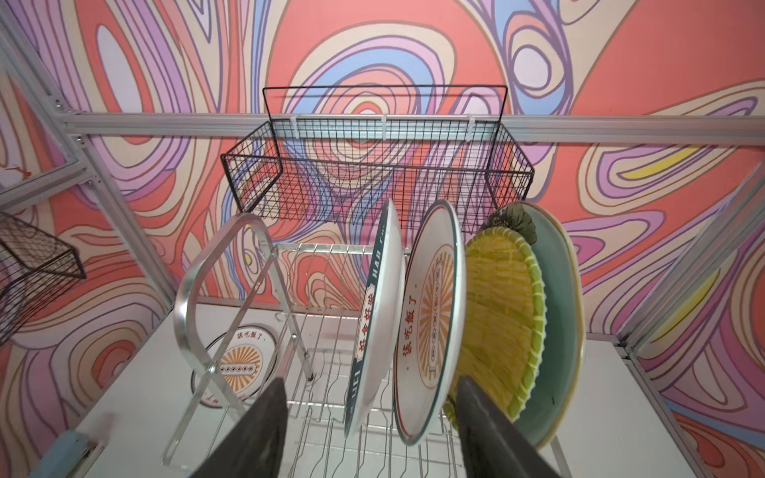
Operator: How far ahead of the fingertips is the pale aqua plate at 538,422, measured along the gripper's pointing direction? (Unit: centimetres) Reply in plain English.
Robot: In the pointing direction, the distance still to close between the jaws and the pale aqua plate at 538,422 is 4.0 cm.
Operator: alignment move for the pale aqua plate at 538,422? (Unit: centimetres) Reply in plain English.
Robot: To point right at the pale aqua plate at 538,422, I need to shift 11.0 cm to the right and 8.7 cm down.
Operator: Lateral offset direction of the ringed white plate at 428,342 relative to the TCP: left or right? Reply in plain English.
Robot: Relative to the end effector, the ringed white plate at 428,342 falls on the right.
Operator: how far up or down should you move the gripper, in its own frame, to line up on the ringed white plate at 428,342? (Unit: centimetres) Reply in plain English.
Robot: For the arm to point straight at the ringed white plate at 428,342, its up/down shift in the gripper's own frame is 11.4 cm down.
